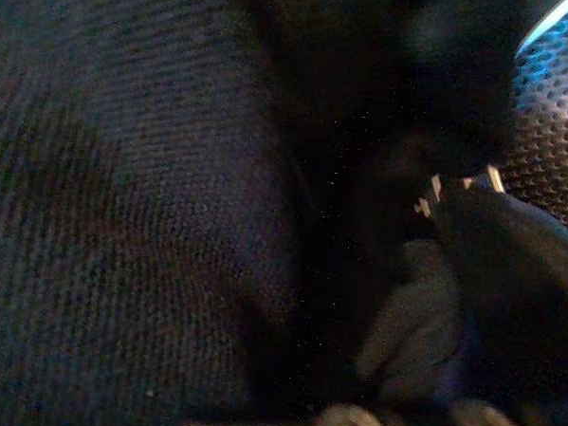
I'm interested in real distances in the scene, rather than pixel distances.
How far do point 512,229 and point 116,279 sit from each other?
76mm

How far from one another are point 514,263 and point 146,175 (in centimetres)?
7.3

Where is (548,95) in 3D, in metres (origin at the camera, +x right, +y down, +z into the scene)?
(0.270, -0.120, 0.391)

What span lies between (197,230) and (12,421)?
0.039 metres

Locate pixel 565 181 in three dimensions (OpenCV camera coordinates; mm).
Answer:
(294, -33, 399)

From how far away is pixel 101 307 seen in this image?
0.058 metres

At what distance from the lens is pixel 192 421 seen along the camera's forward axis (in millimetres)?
62

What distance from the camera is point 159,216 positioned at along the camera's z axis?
6.1 cm

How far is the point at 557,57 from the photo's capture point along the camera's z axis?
0.382 m

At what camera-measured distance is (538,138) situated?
0.405 metres

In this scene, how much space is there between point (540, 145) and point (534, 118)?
3.0cm

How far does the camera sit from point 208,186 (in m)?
0.062

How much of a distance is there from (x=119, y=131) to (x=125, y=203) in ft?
0.036

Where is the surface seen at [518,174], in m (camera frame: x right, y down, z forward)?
(0.258, -0.043, 0.421)

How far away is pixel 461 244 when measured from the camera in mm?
89

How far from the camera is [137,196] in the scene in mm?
59

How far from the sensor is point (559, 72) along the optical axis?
38.3 centimetres
